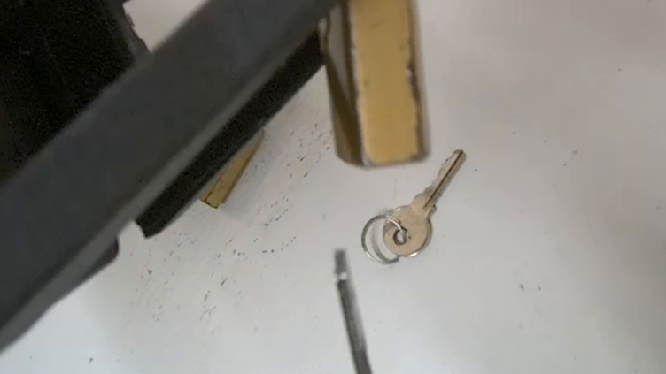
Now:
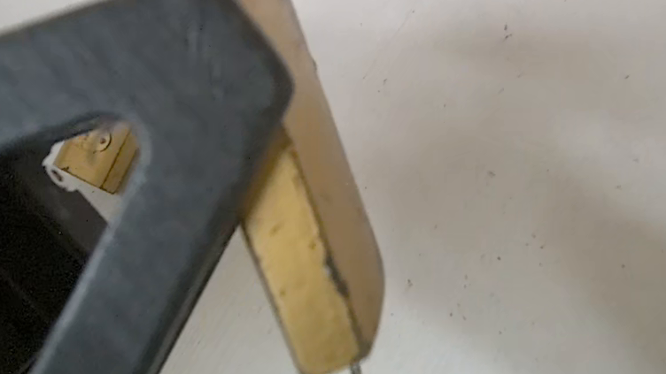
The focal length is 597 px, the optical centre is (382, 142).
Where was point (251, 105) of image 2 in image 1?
moved
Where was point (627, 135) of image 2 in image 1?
out of view
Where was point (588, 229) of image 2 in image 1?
out of view
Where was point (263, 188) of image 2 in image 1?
moved
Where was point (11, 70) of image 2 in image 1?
moved
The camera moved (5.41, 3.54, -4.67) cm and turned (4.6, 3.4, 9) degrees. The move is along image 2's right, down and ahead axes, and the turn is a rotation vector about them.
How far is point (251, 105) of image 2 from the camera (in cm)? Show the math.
Match in image 1: it moved, so can't triangulate
Depth by eye ≈ 5.8 cm
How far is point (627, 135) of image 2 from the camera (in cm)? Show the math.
Match in image 1: out of view, so can't triangulate
Depth by eye ≈ 20.2 cm
